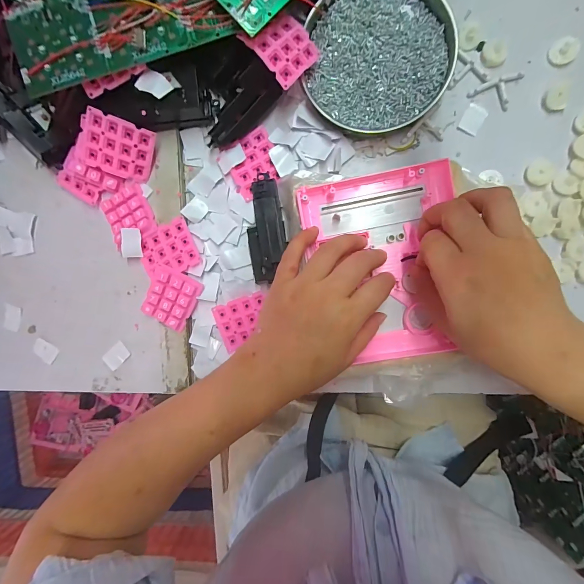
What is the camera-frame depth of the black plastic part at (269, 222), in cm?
29.2
